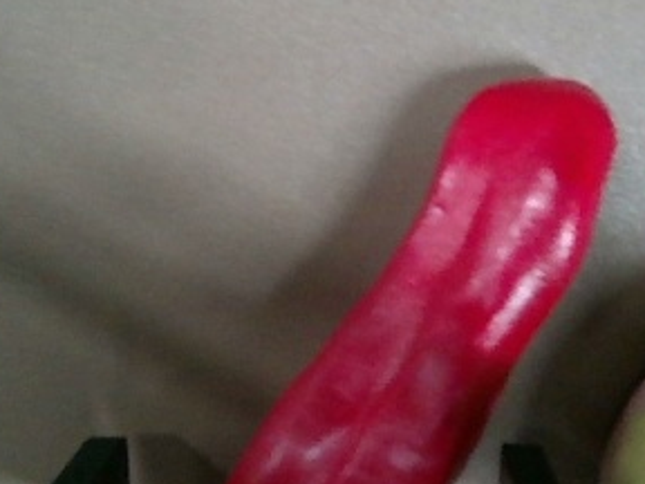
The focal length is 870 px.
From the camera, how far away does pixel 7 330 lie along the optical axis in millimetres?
157

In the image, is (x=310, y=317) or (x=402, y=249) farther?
(x=310, y=317)

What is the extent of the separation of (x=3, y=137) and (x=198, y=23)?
0.125 feet

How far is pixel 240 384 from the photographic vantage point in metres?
0.163

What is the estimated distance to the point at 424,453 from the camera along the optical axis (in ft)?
0.423

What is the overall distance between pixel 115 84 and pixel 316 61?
0.112ft

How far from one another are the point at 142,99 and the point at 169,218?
2.1 centimetres

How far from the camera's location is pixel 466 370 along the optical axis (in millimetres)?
129

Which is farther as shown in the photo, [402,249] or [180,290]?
[180,290]

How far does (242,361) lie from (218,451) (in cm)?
1.8

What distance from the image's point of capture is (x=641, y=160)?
0.155 metres

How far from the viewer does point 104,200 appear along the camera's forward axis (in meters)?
0.152

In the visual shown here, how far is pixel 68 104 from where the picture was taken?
147 mm

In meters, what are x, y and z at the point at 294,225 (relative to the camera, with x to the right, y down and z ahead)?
(-0.005, -0.003, 0.155)

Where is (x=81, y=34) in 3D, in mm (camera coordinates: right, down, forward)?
(-40, -34, 144)

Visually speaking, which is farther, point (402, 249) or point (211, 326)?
point (211, 326)

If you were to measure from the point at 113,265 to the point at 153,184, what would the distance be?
0.016 meters

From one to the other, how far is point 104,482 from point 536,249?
0.080 meters

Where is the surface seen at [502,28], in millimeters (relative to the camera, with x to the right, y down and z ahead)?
(31, -37, 147)

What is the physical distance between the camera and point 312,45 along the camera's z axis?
147mm

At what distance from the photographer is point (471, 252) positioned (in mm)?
129
